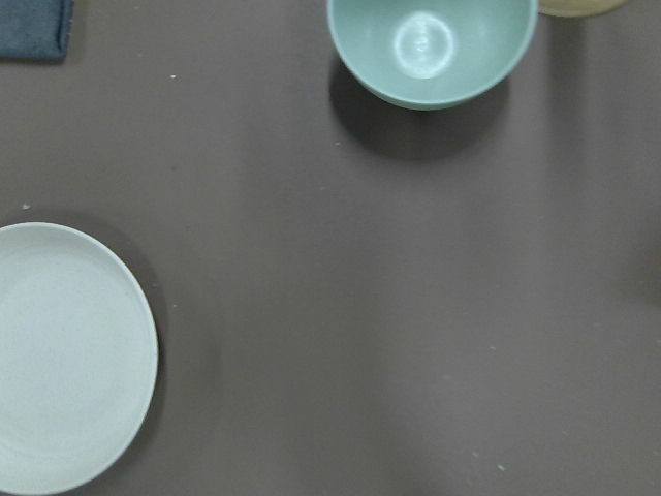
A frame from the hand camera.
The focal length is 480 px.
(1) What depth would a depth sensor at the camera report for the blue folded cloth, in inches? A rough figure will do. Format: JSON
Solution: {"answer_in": 15}
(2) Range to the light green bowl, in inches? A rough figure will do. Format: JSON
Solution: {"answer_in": 14}
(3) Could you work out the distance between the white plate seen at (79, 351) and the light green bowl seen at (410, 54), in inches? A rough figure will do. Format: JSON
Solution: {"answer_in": 14}
